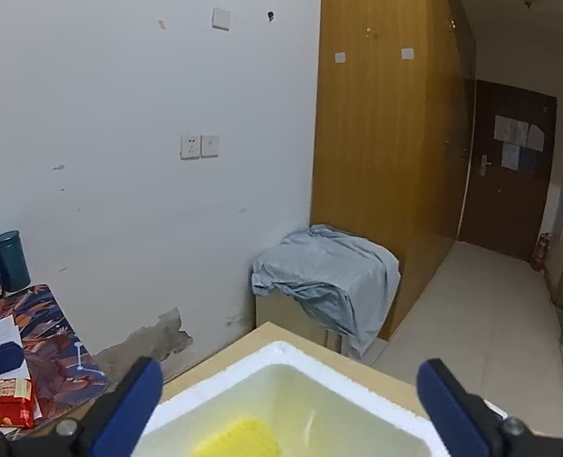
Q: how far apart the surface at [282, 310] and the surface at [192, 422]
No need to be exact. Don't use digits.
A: One hundred twenty centimetres.
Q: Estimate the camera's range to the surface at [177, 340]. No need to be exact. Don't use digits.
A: One hundred nineteen centimetres.
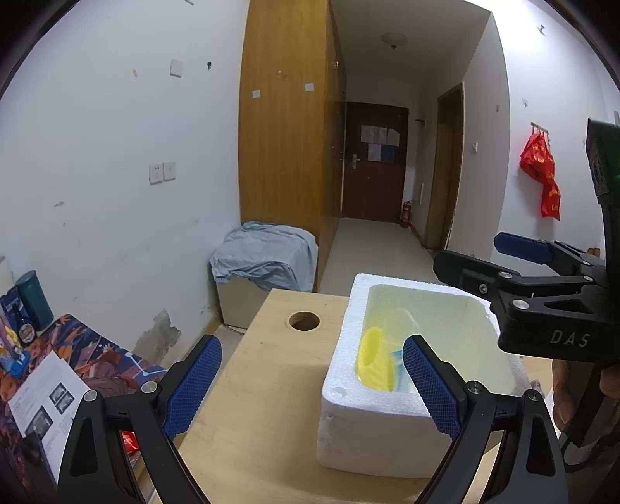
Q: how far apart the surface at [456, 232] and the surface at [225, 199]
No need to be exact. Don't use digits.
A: Two hundred one centimetres.
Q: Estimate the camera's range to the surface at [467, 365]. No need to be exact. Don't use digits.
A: Twenty-two centimetres.
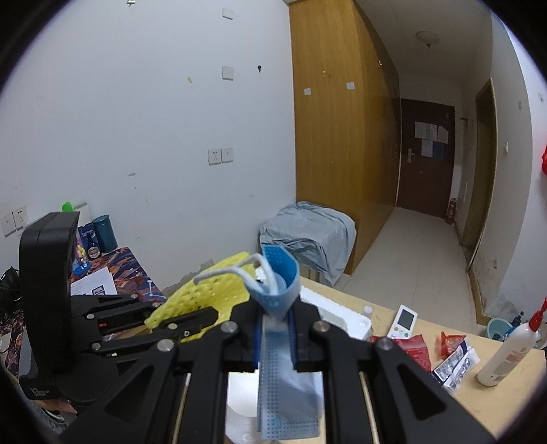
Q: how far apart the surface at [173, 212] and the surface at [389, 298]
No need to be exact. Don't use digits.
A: One hundred sixty centimetres.
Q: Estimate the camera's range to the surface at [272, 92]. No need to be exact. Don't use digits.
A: One hundred twenty-seven centimetres.
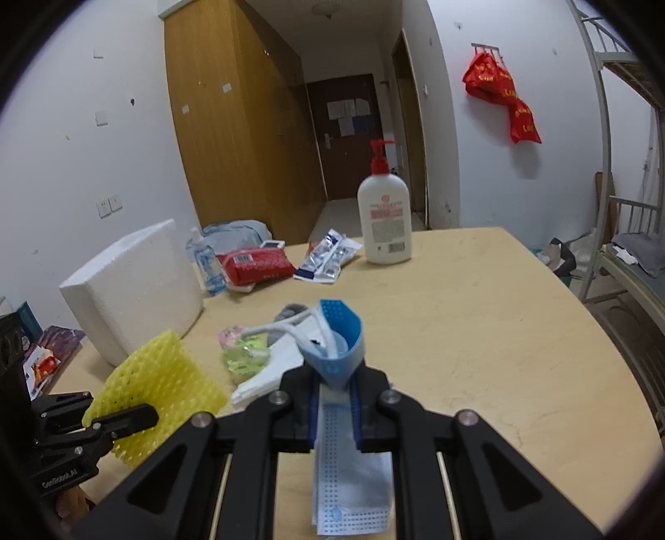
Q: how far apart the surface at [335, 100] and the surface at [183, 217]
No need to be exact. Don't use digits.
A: Three hundred seven centimetres.
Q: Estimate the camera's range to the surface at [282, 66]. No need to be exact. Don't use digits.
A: Two hundred one centimetres.
